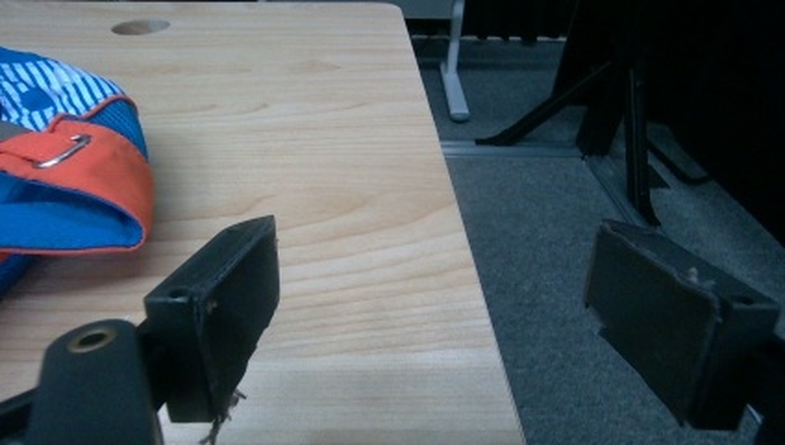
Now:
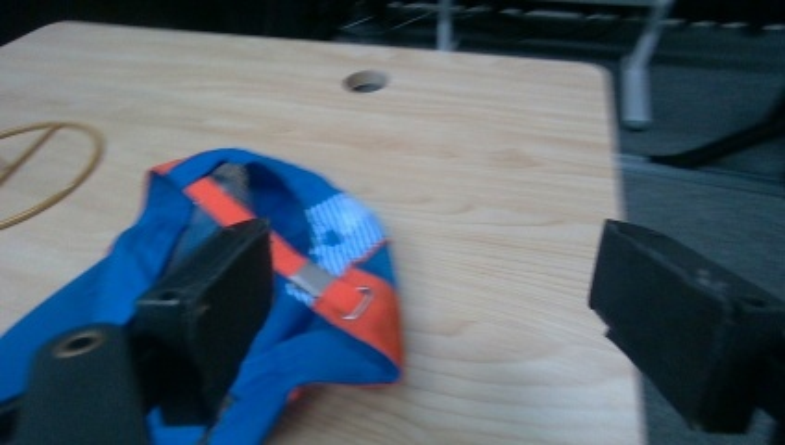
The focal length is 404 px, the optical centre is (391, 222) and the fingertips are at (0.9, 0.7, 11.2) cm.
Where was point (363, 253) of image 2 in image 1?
[85, 109]
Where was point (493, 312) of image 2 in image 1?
[294, 183]
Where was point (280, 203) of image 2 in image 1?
out of view
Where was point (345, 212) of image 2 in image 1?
[59, 68]
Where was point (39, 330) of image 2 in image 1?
out of view
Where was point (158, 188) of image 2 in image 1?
out of view
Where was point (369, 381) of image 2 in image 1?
[94, 245]
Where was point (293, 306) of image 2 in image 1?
out of view
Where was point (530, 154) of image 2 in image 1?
[332, 62]
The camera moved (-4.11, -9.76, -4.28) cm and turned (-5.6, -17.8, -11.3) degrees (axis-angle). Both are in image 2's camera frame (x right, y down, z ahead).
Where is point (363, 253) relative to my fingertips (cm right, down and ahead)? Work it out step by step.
Same point in image 1: (85, 109)
Lens distortion: small
Corrected for the turn = (85, 109) rotated by (5.6, 17.8, 11.3) degrees = (268, 46)
Shift in y = 46 - 253 = -207 px
Pixels from centre = 46 - 222 = -176 px
Depth = (focal length * move down - pixels from centre * move ahead) / shift = (404 * (-9.76) - (-176) * (-4.28)) / (-207) = (-3943.04 - 753.28) / (-207) = -4696.32 / (-207) = 22.7 cm
Right of the camera = (x - centre x) * depth / focal length = (363 - 391) * 22.7 / 404 = -1.6 cm
Down from the camera = (y - centre y) * depth / focal length = (253 - 222) * 22.7 / 404 = 1.7 cm
From the fingertips = (right, down, depth) - fingertips = (-1.6, 1.7, 22.7) - (0.9, 0.7, 11.2) = (-2.5, 1.0, 11.5) cm
If I closed now, would that point be between the fingertips? no
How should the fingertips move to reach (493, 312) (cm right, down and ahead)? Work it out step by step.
Same point in image 1: (294, 183)
Lens distortion: small
Corrected for the turn = (294, 183) rotated by (5.6, 17.8, 11.3) degrees = (434, 138)
Shift in y = 138 - 312 = -174 px
Pixels from centre = 138 - 222 = -84 px
Depth = (focal length * move down - pixels from centre * move ahead) / shift = (404 * (-9.76) - (-84) * (-4.28)) / (-174) = (-3943.04 - 359.52) / (-174) = -4302.56 / (-174) = 24.7 cm
Right of the camera = (x - centre x) * depth / focal length = (493 - 391) * 24.7 / 404 = 6.2 cm
Down from the camera = (y - centre y) * depth / focal length = (312 - 222) * 24.7 / 404 = 5.5 cm
From the fingertips = (right, down, depth) - fingertips = (6.2, 5.5, 24.7) - (0.9, 0.7, 11.2) = (5.3, 4.8, 13.5) cm
If I closed now, would that point be between the fingertips? no
